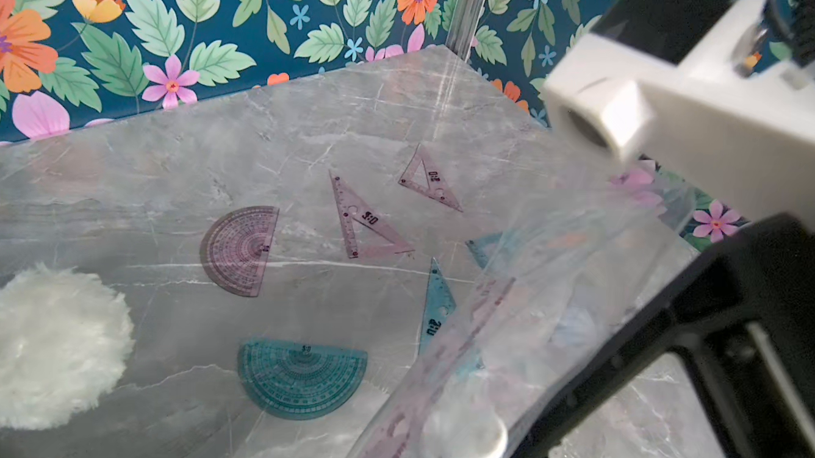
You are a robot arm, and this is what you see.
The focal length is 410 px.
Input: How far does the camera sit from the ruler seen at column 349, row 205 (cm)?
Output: About 43.9 cm.
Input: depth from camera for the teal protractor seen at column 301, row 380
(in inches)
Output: Its depth is about 12.5 in.
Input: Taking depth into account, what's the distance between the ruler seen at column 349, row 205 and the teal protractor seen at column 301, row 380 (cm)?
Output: ~18.8 cm
